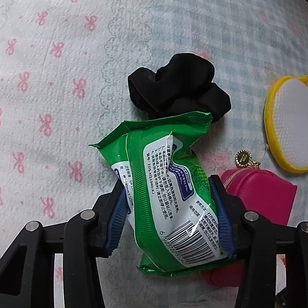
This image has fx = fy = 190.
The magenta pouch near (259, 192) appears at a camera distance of 12 centimetres.
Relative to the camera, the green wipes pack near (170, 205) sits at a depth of 9 centimetres.
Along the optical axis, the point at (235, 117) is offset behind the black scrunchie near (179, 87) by 5 centimetres.
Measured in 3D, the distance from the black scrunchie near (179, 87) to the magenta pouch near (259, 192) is 9 centimetres.
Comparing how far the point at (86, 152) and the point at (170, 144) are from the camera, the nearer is the point at (170, 144).
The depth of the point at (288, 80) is 16 centimetres.
